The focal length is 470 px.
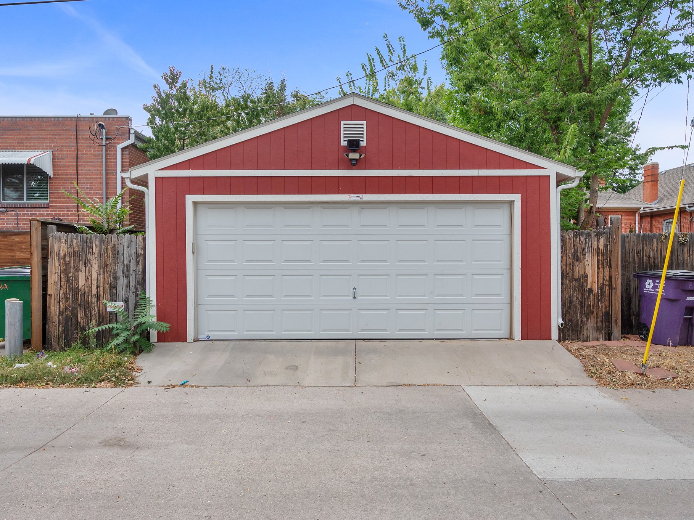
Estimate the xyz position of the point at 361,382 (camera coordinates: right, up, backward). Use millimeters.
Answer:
(187, -1536, -5831)

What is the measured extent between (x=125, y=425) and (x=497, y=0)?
12419 mm

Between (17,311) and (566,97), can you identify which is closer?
(17,311)

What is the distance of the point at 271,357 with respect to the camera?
6.64 meters

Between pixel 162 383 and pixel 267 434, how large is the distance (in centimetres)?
222

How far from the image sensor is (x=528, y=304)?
724 cm

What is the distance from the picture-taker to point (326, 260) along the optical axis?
738 cm

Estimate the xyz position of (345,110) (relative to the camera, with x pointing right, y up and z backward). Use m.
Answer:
(-0.02, 2.36, -7.34)

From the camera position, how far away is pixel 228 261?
7392 mm

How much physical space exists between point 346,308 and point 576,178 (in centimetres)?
423

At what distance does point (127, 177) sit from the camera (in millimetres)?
7457

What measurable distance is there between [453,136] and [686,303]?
428cm

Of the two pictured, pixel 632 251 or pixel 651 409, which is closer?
pixel 651 409

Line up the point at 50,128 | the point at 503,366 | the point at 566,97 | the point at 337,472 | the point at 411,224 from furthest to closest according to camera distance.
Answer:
the point at 50,128
the point at 566,97
the point at 411,224
the point at 503,366
the point at 337,472

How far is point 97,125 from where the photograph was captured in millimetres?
12771

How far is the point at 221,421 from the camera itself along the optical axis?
182 inches

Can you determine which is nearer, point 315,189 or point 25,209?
point 315,189

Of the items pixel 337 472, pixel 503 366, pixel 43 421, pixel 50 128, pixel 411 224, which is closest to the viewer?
pixel 337 472

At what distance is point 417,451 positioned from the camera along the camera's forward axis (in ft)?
12.8

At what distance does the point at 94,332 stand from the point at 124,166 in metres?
7.41

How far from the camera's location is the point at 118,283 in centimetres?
716

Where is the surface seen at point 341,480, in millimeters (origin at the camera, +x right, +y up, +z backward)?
(-41, -1618, -3415)

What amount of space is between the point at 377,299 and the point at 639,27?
925 cm
